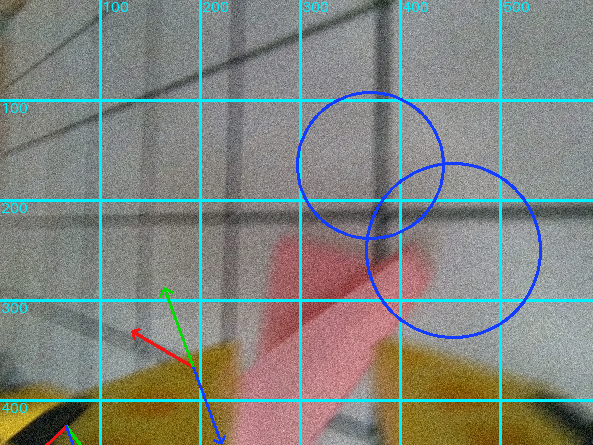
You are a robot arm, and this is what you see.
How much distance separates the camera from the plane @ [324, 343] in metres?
0.181 metres.

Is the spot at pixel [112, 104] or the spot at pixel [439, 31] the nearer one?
The spot at pixel [439, 31].

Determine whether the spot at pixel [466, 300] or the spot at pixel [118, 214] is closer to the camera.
The spot at pixel [466, 300].

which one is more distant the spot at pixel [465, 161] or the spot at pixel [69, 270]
The spot at pixel [69, 270].

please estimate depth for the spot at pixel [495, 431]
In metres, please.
0.058 metres.

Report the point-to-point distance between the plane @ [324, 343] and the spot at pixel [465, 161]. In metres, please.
0.106 metres.

